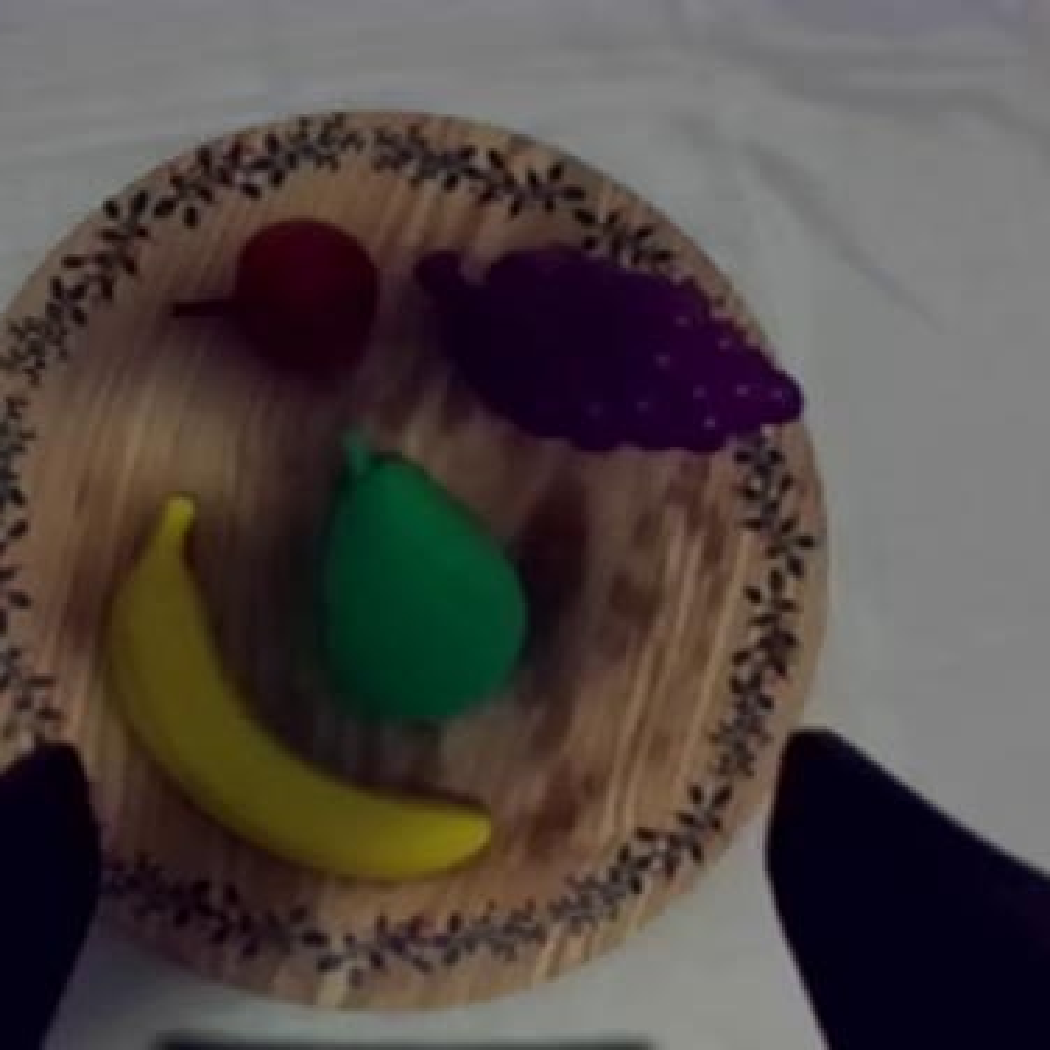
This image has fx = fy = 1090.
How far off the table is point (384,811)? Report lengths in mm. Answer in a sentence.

It's 27 millimetres up.

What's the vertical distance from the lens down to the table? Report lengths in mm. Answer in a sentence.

The camera is at 352 millimetres.

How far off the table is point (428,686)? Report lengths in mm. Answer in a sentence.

Its height is 40 millimetres.

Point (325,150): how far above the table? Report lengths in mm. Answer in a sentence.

Its height is 0 millimetres.

